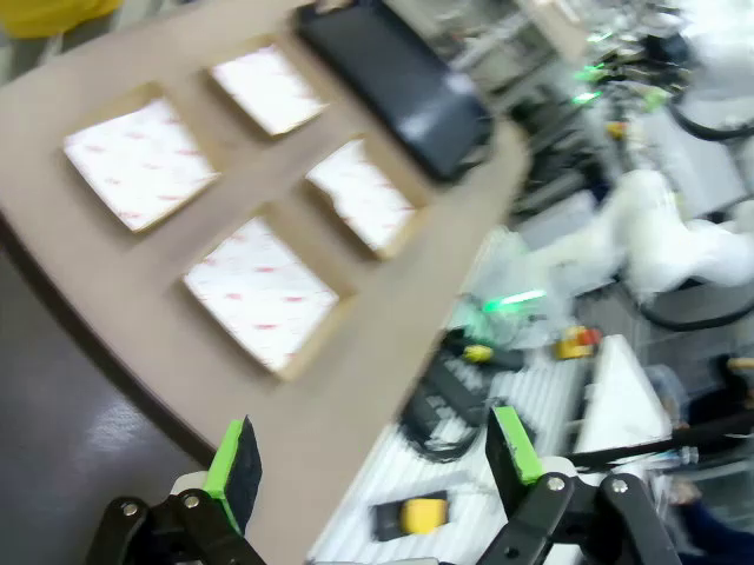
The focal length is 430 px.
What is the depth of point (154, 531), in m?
0.081
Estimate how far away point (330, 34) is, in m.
0.610
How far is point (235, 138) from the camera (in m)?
0.459
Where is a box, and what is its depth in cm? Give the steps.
Location: (271, 291)
Endpoints: (224, 238), (321, 344)
Apparent size = sqrt((321 - 224)^2 + (344 - 238)^2) = 144 px
Actual size: about 14.8 cm
Distance from the camera = focal length * actual size / apparent size = 430 * 14.8 / 144 = 44.2 cm
